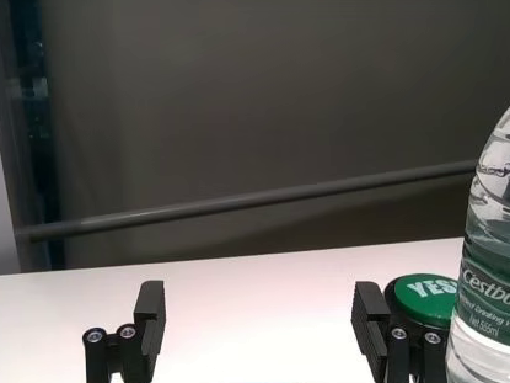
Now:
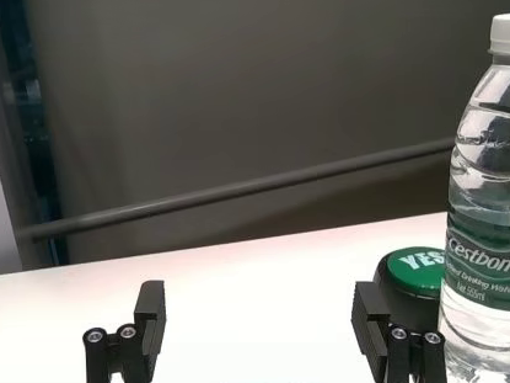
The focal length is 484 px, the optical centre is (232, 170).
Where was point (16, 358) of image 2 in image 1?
[10, 364]
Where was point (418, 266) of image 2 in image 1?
[426, 294]
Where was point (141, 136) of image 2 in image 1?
[146, 141]
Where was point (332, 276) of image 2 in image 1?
[334, 294]
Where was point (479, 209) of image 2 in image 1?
[498, 242]
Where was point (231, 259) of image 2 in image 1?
[234, 273]
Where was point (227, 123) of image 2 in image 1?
[233, 134]
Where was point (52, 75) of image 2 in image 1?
[61, 75]
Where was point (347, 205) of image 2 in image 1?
[347, 223]
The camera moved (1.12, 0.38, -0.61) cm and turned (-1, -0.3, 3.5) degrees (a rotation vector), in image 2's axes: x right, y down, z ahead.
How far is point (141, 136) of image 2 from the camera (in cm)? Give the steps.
Match in image 1: (146, 141)
Lens distortion: small
Corrected for the turn = (146, 141) rotated by (1, 0.3, -3.5) degrees = (147, 138)
Disparity in x = 147 - 141 = 6 px, too small to triangulate
Estimated depth ≈ 81.7 cm
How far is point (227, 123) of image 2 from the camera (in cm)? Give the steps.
Match in image 1: (233, 134)
Lens distortion: small
Corrected for the turn = (233, 134) rotated by (1, 0.3, -3.5) degrees = (233, 125)
Disparity in x = 233 - 227 = 6 px, too small to triangulate
Estimated depth ≈ 86.4 cm
